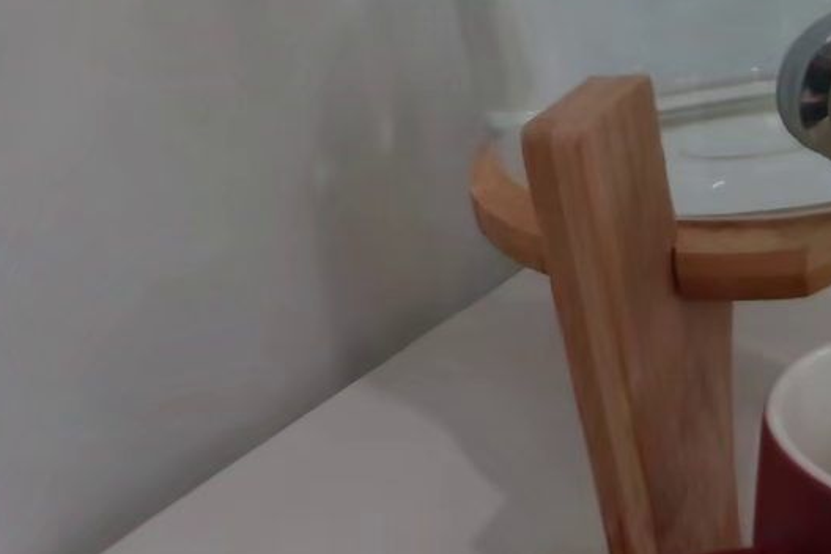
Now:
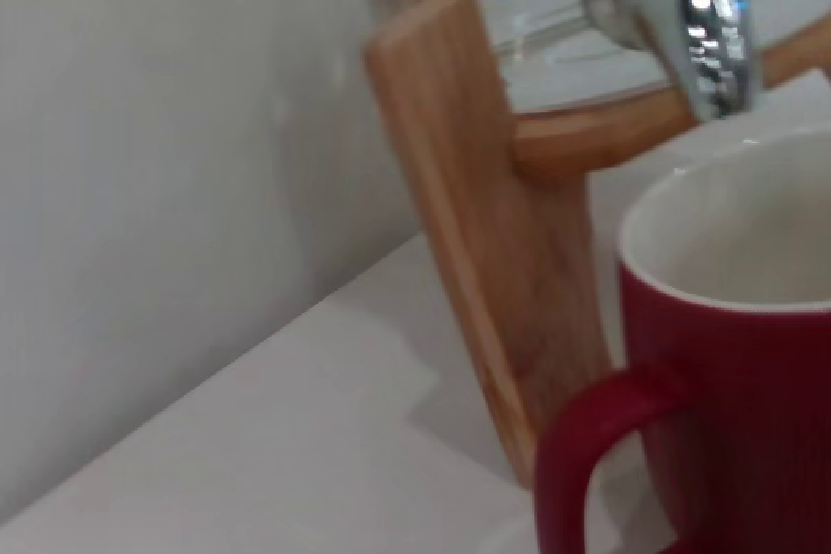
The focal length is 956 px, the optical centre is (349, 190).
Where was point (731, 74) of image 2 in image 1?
out of view
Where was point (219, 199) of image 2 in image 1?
[252, 266]
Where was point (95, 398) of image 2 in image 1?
[98, 489]
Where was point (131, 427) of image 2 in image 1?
[134, 522]
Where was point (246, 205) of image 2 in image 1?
[279, 274]
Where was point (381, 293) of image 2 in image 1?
[424, 384]
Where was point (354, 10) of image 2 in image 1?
[409, 68]
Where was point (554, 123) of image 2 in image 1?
[727, 237]
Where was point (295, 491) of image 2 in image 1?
out of view
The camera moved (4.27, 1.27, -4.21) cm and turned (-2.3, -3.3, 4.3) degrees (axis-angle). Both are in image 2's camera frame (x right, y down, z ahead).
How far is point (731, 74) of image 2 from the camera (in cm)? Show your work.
Same point in image 1: out of view, so can't triangulate
Depth: about 19.5 cm
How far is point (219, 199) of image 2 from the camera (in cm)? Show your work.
Same point in image 1: (252, 266)
Lens distortion: small
Corrected for the turn = (252, 266) rotated by (2.3, 3.3, -4.3) degrees = (312, 232)
Disparity in x = 312 - 219 = 93 px
Pixels from centre = 312 - 349 = -37 px
Depth = (focal length * move right - pixels from centre * move ahead) / disparity = (956 * 4.27 - (-37) * (-4.21)) / 93 = (4082.12 - 155.77) / 93 = 3926.35 / 93 = 42.2 cm
